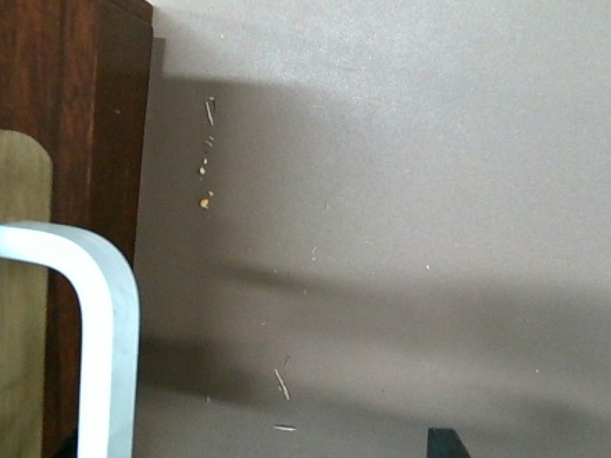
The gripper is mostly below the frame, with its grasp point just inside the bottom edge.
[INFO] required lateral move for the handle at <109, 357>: Left.
